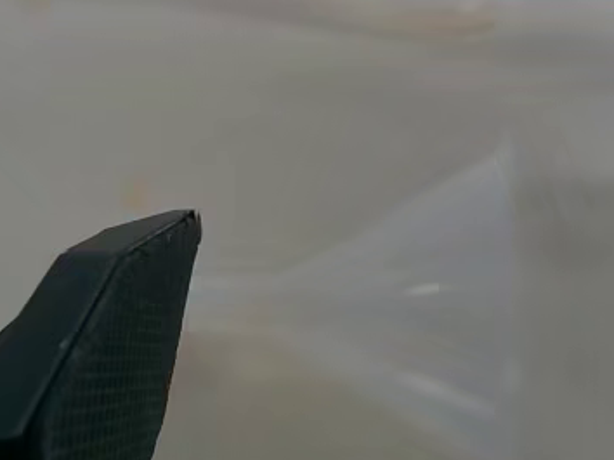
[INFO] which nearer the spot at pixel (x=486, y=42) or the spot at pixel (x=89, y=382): The spot at pixel (x=89, y=382)
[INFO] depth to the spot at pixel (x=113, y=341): 7 cm
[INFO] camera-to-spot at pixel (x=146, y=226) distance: 9 cm
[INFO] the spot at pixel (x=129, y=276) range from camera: 8 cm
